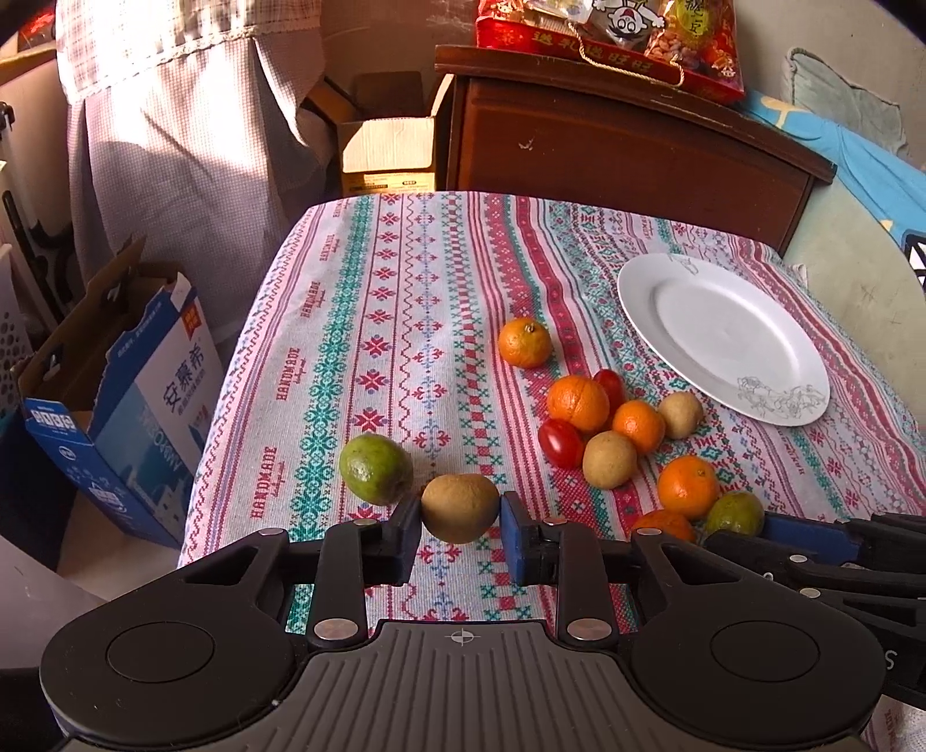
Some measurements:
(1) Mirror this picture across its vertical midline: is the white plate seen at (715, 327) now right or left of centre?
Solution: Left.
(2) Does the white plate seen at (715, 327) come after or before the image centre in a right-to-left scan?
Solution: Before.
